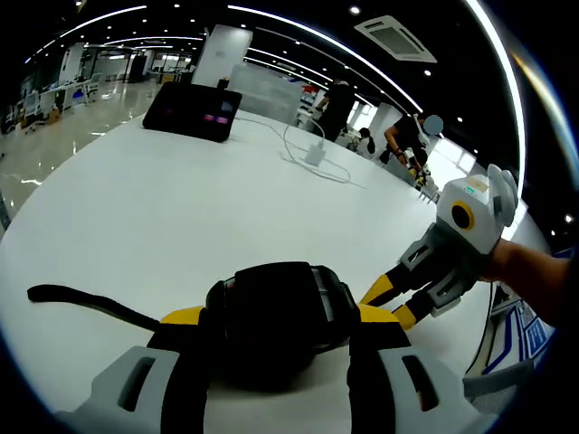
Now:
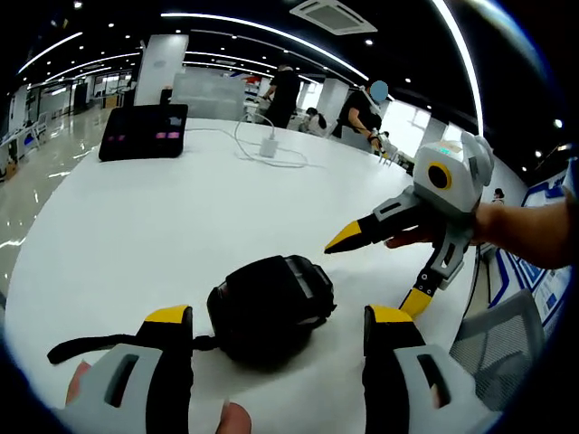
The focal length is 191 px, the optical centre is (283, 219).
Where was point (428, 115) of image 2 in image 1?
[473, 159]
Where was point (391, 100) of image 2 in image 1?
[440, 138]
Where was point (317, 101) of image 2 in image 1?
[369, 123]
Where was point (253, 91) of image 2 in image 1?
[309, 101]
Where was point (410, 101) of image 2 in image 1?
[458, 142]
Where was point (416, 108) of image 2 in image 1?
[463, 150]
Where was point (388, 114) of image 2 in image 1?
[435, 151]
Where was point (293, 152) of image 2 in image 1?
[338, 166]
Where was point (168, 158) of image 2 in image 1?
[212, 142]
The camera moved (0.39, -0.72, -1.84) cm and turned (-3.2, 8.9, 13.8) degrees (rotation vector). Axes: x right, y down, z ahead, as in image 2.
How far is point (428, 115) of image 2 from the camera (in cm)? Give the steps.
Same point in image 1: (473, 159)
Lens distortion: too large to triangulate
Depth ≈ 365.4 cm
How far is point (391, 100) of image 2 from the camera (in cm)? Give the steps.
Same point in image 1: (440, 138)
Lens distortion: too large to triangulate
Depth ≈ 463.9 cm
